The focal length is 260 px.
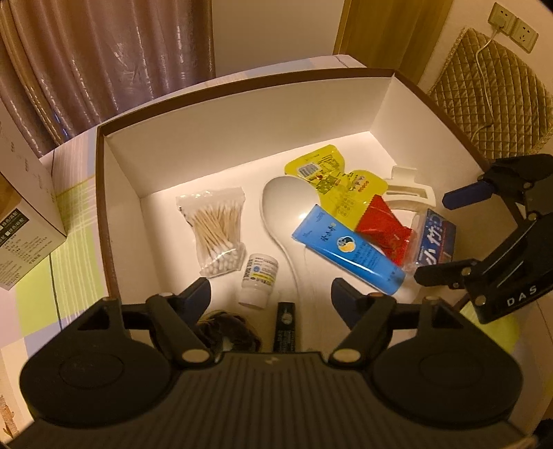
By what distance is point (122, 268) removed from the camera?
5.77 inches

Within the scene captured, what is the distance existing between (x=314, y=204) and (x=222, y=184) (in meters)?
0.108

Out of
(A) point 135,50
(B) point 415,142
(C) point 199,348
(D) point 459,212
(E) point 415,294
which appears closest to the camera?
(C) point 199,348

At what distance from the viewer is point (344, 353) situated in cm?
6.0

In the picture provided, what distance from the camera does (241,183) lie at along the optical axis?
29.7cm

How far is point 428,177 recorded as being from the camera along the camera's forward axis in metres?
0.287

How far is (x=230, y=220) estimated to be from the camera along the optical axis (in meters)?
0.259

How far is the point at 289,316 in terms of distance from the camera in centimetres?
21.6

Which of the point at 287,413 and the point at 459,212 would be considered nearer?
the point at 287,413

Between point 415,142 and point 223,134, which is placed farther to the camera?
point 415,142

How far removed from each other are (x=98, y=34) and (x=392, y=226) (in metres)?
1.296

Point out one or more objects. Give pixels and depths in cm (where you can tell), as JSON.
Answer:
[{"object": "yellow pouch", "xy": [331, 176], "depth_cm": 29.2}, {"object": "blue floss box", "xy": [435, 241], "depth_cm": 24.3}, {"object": "checked cloth", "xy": [69, 214], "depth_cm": 25.9}, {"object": "dark hair tie", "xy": [227, 327]}, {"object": "white box", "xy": [20, 221]}, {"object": "blue tube", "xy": [345, 250], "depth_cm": 24.4}]

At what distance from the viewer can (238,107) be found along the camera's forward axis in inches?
9.16

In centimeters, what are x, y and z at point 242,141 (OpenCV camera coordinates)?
(-3.2, -8.7, 27.5)

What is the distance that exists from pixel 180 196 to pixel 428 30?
88.5 centimetres

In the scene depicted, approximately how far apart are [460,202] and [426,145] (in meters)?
0.103

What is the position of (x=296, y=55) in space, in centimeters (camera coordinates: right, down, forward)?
(7.0, -46.5, 62.0)

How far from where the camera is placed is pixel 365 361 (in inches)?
2.28
